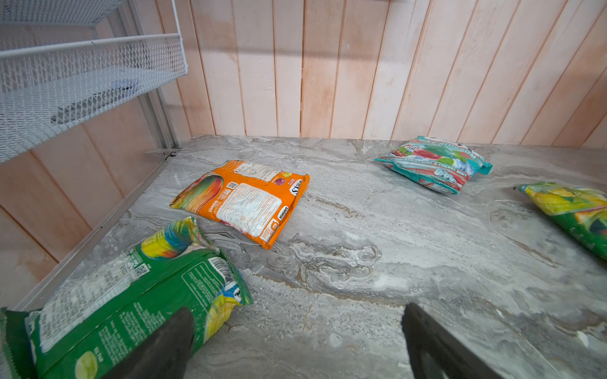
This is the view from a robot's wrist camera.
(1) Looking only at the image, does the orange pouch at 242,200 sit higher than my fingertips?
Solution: Yes.
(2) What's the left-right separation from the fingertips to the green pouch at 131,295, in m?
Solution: It's 0.132 m left.
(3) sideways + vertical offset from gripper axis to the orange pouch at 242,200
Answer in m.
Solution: Move the gripper 0.066 m left and 0.038 m down.
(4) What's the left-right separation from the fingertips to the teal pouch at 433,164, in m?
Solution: It's 0.221 m right.
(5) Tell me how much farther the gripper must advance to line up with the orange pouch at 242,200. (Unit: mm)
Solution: Estimated 178 mm.
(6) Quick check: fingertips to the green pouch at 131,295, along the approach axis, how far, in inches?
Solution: Estimated 2.4 in.
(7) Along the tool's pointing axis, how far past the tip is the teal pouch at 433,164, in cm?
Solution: Something like 25.8 cm.
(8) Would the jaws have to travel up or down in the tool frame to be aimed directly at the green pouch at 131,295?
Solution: For pointing at the green pouch at 131,295, the required vertical shift in the end effector's frame is down.
